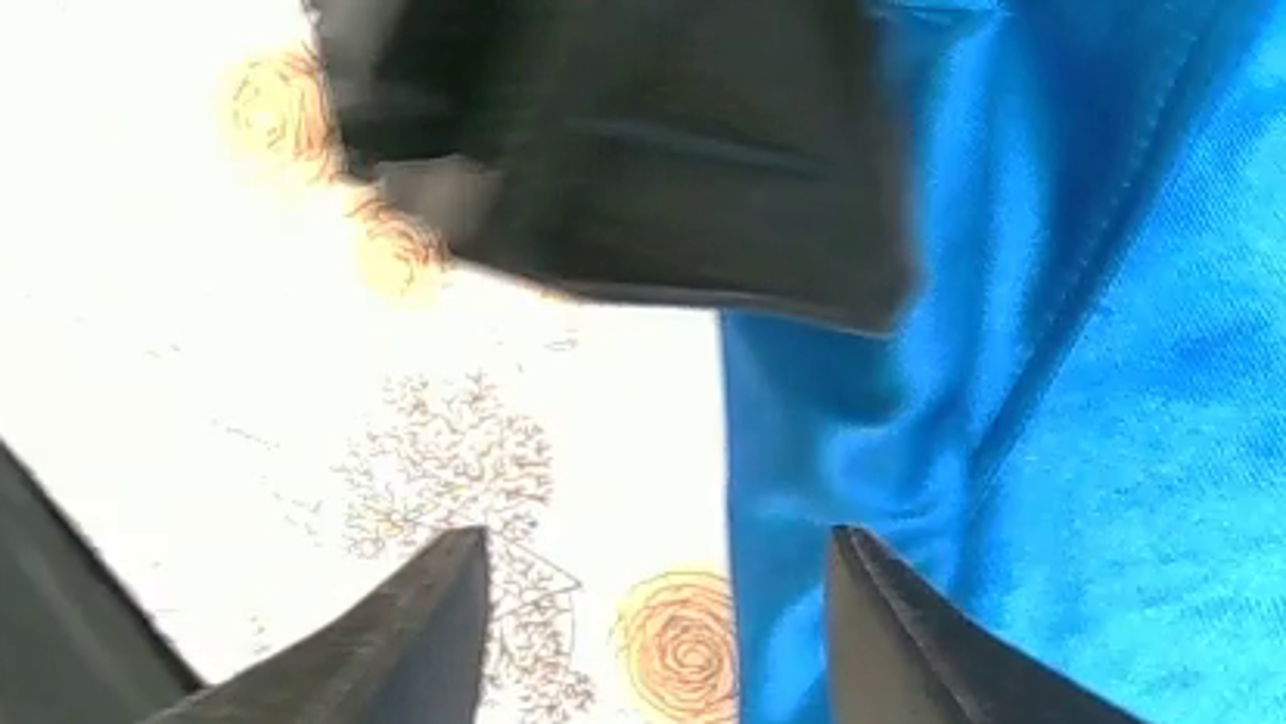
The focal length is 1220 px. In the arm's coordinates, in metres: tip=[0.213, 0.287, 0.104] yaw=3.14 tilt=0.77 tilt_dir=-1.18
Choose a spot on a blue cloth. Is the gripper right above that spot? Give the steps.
Blue cloth: pixel (1256, 408)
Going straight down, the gripper lands at: (805, 440)
Offset right in the image ≈ 0.075 m
Offset up in the image ≈ 0.007 m
Image right, in the arm's axes = (cos(yaw), sin(yaw)) = (cos(3.14), sin(3.14)) = (-1.000, 0.002)
Image up, in the arm's axes = (-sin(yaw), cos(yaw)) = (-0.002, -1.000)
Move = offset right * image right + offset up * image up = 0.075 * (-1.000, 0.002) + 0.007 * (-0.002, -1.000) = (-0.075, -0.007) m
New position = tip + move = (0.213, 0.287) + (-0.075, -0.007) = (0.138, 0.280) m
Distance to move = sqrt((-0.075)^2 + (-0.007)^2) = 0.075 m
Lined up (within 0.02 m)? 0.075 >= 0.02, so no
